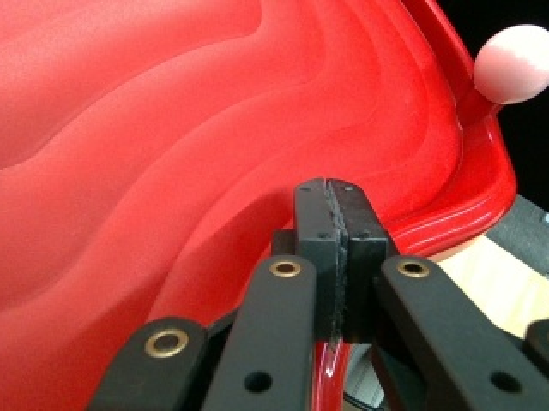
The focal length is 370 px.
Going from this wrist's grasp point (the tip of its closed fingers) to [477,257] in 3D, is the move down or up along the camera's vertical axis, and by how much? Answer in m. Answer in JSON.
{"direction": "down", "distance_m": 0.070}

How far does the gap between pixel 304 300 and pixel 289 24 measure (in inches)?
4.26

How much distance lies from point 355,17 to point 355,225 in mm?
109

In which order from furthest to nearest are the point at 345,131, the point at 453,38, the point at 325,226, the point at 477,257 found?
the point at 477,257 → the point at 453,38 → the point at 345,131 → the point at 325,226

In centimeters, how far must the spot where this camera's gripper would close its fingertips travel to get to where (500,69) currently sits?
10.5

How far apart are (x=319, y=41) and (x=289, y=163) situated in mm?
55

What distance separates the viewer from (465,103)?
0.550 ft

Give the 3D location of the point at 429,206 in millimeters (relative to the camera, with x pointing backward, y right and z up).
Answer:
(-140, 60, 0)

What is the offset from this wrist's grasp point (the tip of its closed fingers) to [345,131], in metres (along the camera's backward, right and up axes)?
(-0.027, 0.012, 0.034)

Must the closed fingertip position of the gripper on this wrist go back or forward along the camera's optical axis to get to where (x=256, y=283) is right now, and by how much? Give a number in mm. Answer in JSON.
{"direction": "back", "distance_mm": 43}

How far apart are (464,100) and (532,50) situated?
0.109 ft

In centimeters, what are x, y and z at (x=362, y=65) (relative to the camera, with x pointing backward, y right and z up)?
(-15.0, 3.6, 5.7)

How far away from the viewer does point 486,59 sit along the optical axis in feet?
0.490

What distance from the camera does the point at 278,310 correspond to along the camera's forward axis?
62 millimetres

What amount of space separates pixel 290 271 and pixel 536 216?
5.754 feet

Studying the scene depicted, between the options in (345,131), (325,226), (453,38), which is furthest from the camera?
(453,38)

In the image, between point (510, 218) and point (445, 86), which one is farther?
point (510, 218)

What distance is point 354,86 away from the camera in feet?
0.477

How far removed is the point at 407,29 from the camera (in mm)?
168

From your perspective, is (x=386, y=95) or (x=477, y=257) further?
(x=477, y=257)

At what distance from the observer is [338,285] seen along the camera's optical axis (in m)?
0.082

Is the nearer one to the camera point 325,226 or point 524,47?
point 325,226

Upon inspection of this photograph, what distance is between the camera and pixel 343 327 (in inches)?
3.31

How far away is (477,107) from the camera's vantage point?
164 mm

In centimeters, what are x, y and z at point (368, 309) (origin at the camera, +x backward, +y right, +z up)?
(-8.2, 2.1, -2.3)

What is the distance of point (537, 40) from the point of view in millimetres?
141

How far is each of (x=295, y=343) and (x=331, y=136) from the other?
0.308 ft
